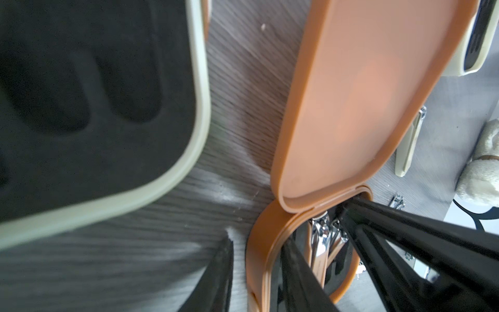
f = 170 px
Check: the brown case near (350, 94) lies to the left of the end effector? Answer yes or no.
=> No.
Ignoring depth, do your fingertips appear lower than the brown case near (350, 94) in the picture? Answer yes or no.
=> Yes.
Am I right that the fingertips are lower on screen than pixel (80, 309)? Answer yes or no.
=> No.
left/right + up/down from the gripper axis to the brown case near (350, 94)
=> Right 41 mm; up 75 mm.
